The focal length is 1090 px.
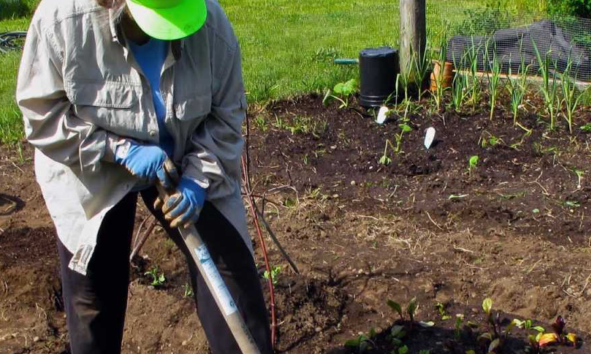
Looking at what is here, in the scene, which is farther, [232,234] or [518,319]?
[518,319]

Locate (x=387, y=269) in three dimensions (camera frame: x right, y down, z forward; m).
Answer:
(0.44, 0.44, 5.18)

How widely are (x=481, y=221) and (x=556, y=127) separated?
5.78ft

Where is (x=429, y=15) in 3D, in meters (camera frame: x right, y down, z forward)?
(1.46, -1.75, 12.13)

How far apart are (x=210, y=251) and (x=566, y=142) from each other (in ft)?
12.9

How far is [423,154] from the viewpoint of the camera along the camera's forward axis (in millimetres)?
6957

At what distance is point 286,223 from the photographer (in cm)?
585

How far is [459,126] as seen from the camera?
294 inches

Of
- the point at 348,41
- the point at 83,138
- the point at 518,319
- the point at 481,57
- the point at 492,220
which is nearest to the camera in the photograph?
the point at 83,138

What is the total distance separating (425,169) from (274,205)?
108 centimetres

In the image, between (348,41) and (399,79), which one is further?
(348,41)

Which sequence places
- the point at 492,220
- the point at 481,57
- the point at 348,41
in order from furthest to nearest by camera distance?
the point at 348,41, the point at 481,57, the point at 492,220

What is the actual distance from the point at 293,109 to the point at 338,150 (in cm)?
98

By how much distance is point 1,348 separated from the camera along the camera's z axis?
15.0 feet

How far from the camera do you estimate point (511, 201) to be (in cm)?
613

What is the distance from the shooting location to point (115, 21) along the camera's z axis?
342cm

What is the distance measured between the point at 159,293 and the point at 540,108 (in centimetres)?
376

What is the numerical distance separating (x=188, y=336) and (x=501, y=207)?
2.17 metres

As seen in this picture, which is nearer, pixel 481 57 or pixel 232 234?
pixel 232 234

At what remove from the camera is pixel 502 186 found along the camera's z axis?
251 inches

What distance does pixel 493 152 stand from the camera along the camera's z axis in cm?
694

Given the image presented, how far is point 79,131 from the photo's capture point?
3496mm

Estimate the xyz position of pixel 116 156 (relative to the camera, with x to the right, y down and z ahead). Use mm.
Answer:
(-580, -64, 3548)
